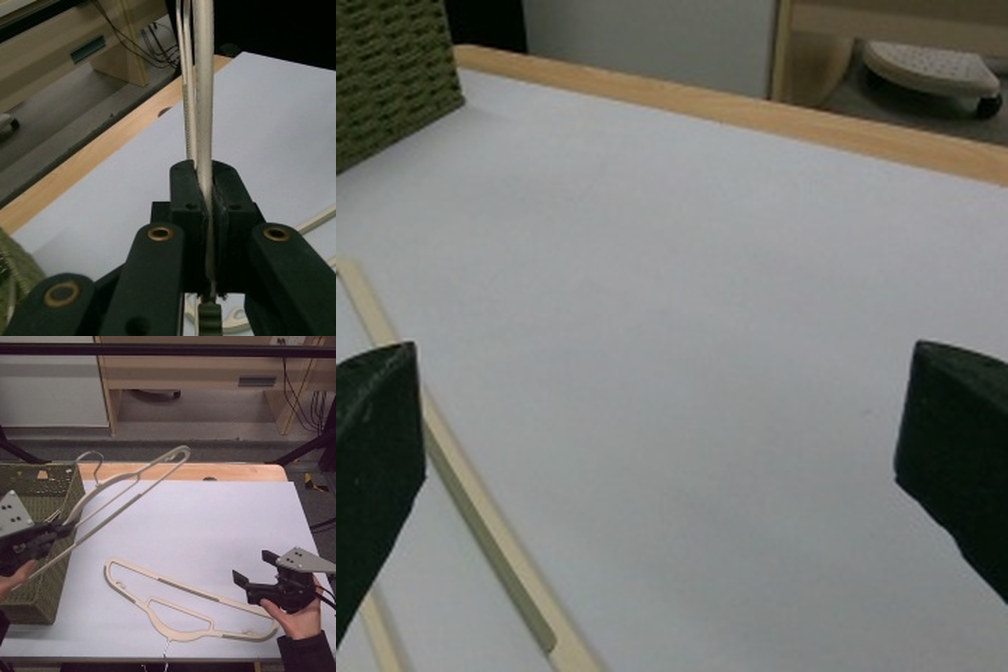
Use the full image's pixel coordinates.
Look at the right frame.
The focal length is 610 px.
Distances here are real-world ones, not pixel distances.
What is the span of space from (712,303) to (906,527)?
145mm

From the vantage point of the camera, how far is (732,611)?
21.7 cm

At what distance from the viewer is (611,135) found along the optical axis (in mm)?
474

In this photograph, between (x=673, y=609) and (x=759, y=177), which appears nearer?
(x=673, y=609)

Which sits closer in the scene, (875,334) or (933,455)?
(933,455)

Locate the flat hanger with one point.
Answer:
[435, 463]

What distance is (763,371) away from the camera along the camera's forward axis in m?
0.299

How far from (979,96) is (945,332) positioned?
1672mm

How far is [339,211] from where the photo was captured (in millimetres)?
408

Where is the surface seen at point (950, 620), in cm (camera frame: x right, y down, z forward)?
(9.3, 9.6, 21.6)

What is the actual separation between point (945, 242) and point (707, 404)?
0.604 feet

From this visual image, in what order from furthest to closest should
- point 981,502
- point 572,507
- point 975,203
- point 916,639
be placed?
point 975,203, point 572,507, point 916,639, point 981,502

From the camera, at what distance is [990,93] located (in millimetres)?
1694

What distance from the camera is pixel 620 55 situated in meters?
1.654

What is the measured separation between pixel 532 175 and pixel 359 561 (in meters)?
0.396

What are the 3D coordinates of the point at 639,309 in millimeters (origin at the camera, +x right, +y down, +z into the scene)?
(-18, -14, 331)

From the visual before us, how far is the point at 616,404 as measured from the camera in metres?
0.284

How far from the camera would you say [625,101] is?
55.4cm
